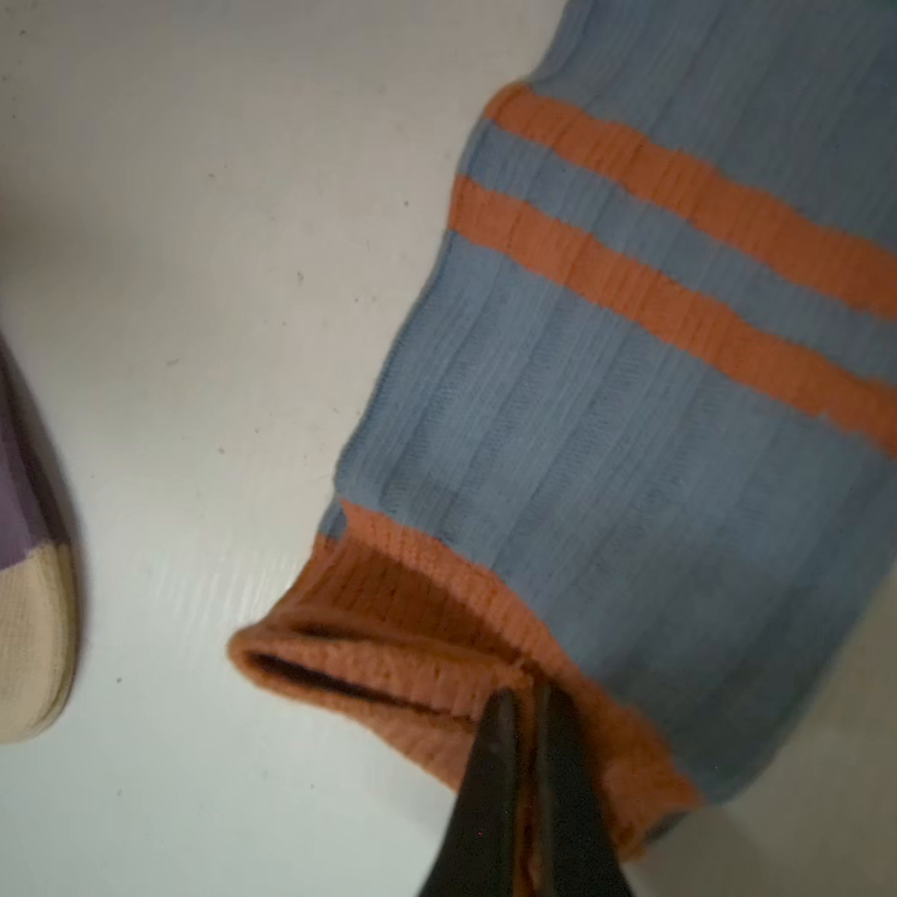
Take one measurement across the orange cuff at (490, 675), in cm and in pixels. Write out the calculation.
Actual size ≈ 3.6 cm
Edge pixels: (436, 777), (527, 607)
Size in the image = √((527 - 436)² + (777 - 607)²) = 193 px
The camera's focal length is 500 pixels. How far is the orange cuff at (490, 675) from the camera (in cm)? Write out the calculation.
Depth = focal length · actual size / size in the image = 500 · 3.6 / 193 = 9.3 cm
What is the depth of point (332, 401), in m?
0.124
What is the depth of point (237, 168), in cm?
13.9
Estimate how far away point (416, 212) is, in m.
0.118
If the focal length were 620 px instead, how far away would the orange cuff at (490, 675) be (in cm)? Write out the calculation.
Depth = focal length · actual size / size in the image = 620 · 3.6 / 193 = 11.6 cm
